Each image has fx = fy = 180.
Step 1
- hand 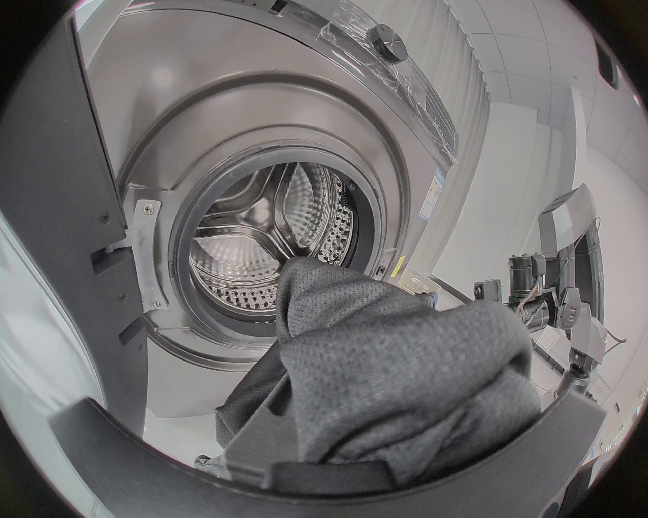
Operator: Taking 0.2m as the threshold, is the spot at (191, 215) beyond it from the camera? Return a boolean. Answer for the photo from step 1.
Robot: false
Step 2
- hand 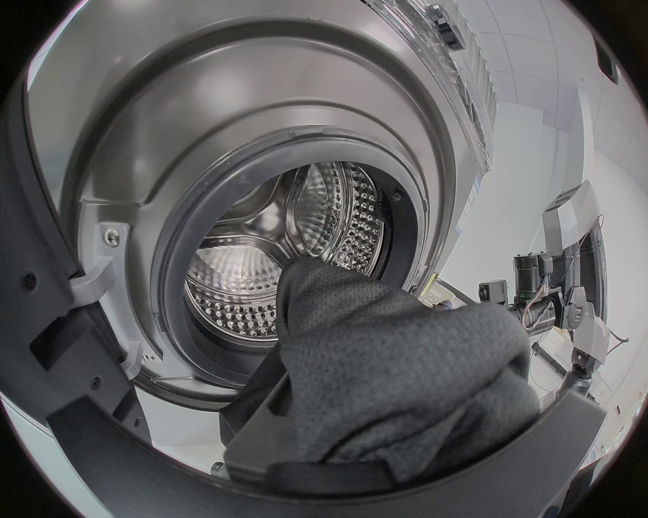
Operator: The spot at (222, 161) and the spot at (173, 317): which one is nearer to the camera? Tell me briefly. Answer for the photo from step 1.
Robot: That's the spot at (222, 161).
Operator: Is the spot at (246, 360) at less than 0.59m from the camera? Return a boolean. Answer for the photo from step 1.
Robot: true
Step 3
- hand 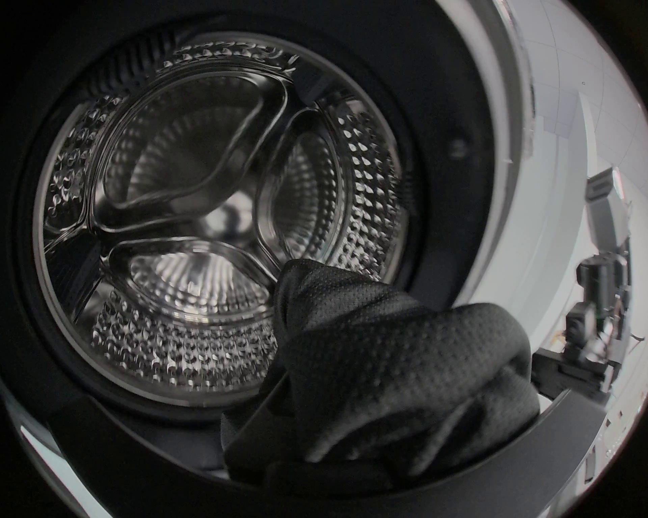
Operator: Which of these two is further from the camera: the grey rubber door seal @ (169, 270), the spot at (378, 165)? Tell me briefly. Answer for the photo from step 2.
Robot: That would be the spot at (378, 165).
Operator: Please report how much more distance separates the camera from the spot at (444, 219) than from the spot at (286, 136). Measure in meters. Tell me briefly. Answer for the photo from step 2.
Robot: 0.151m farther.
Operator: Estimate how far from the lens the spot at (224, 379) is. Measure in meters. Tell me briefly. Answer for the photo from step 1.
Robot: The spot at (224, 379) sits about 0.256m away.
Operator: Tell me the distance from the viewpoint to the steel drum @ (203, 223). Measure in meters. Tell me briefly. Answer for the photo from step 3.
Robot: The camera is 0.243m from the steel drum @ (203, 223).
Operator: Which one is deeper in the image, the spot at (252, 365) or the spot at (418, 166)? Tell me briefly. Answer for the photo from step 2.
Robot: Farther: the spot at (252, 365)
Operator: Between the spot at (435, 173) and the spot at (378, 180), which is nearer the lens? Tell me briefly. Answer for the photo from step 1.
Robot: the spot at (378, 180)
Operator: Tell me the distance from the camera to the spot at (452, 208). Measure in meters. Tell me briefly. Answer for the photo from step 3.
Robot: Around 0.098m.
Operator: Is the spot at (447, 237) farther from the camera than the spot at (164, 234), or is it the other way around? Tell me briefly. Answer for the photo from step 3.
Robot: The spot at (164, 234) is deeper.
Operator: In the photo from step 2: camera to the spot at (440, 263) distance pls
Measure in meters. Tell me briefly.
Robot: Looks like 0.300m.
